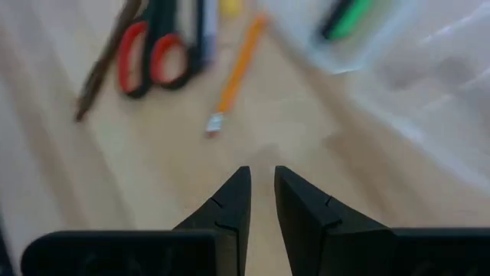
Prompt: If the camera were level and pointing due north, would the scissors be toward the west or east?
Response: west

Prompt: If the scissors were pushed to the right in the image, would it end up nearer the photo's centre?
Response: yes

